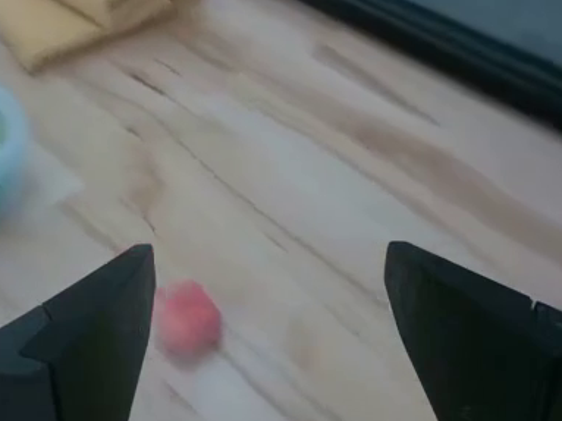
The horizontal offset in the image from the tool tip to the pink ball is 3 cm left.
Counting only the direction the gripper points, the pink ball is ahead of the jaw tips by 7 cm.
